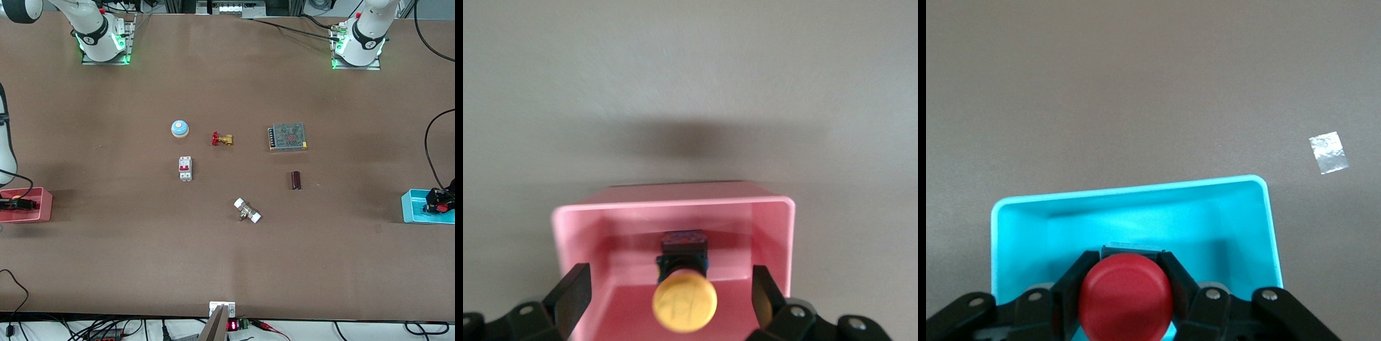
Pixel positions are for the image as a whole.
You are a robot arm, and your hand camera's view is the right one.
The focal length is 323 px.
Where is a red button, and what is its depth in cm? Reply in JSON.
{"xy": [1126, 298], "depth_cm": 12.4}
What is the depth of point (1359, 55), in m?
0.263
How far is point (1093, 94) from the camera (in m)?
0.245
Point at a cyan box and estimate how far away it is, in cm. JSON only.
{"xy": [1131, 195], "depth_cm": 18.6}
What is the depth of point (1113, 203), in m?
0.208
